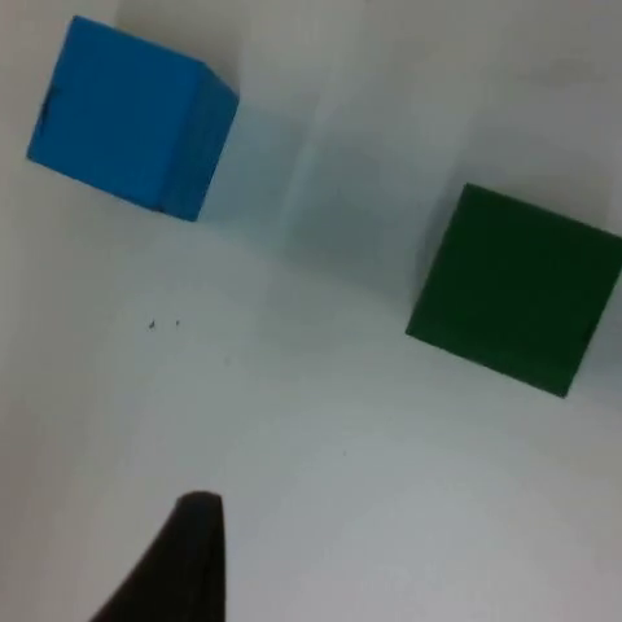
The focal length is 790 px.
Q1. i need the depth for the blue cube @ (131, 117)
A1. It's about 25.6 centimetres away.

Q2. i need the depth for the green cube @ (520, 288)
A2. It's about 23.3 centimetres away.

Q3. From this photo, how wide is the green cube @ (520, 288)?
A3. Close to 5.0 centimetres.

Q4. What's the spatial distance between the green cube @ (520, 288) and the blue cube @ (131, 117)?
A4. About 13.3 centimetres apart.

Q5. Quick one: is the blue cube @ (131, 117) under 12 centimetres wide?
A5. Yes

